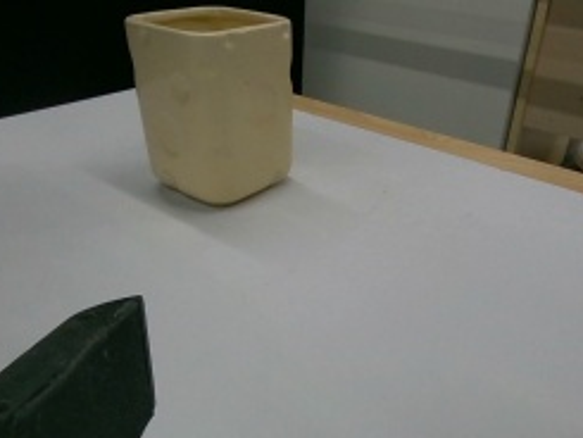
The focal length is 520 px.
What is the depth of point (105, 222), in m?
0.327
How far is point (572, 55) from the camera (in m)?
1.287
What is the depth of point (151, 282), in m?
0.275
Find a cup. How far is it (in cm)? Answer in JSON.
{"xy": [210, 53], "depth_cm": 28.5}
